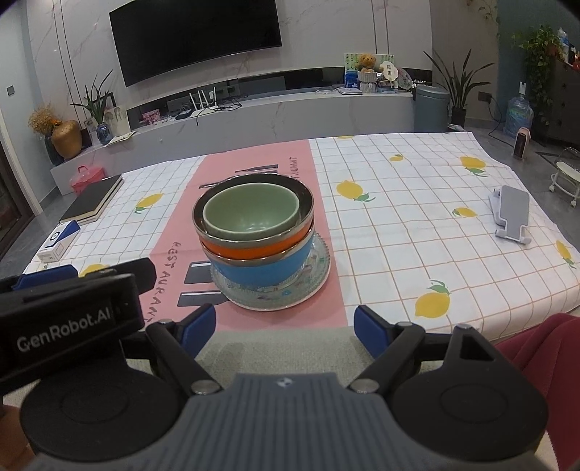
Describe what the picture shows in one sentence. Black gripper parts frame a table with nested bowls on a clear plate, with a dark screen, potted plants and a low ledge in the background.
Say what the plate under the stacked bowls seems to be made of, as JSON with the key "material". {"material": "glass"}
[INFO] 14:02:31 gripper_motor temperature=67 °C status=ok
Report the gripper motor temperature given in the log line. The gripper motor temperature is 67 °C.
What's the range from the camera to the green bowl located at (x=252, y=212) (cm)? about 27.0 centimeters
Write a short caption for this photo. A stack of colourful bowls sits on a clear plate on a lemon-print tablecloth.
